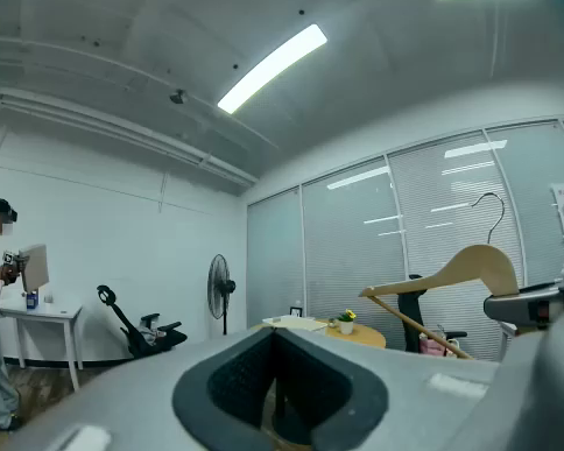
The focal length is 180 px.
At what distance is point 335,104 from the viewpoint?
2.10 metres

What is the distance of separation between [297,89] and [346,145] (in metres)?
1.05

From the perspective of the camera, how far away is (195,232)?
91.17 inches

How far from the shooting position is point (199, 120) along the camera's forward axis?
207.4 cm

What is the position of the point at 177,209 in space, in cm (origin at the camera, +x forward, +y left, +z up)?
(219.1, 143.1, 24.5)

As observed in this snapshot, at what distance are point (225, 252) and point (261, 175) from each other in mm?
1348

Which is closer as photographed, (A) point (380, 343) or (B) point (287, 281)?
(A) point (380, 343)

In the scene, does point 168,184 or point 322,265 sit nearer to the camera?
point 322,265

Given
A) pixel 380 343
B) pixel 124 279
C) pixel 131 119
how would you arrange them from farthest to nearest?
pixel 131 119 → pixel 124 279 → pixel 380 343

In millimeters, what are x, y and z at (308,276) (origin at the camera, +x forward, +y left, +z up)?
(1953, -305, -586)

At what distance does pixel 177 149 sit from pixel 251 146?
1.20m

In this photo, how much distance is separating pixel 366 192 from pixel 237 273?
2.06 metres

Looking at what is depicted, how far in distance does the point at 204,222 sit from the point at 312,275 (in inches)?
67.46

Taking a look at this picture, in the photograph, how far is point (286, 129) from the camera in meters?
2.58

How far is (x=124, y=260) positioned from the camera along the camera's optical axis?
1546 mm

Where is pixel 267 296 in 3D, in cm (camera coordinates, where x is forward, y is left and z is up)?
(224.2, 19.1, -96.0)

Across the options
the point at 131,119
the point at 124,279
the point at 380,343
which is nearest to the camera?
the point at 380,343

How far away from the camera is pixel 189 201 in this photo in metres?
2.35

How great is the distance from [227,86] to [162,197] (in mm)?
1666

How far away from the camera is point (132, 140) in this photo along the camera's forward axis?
5.047ft

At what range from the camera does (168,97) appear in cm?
162.9

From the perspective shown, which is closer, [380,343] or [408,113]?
[380,343]

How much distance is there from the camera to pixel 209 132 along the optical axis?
248.7 centimetres
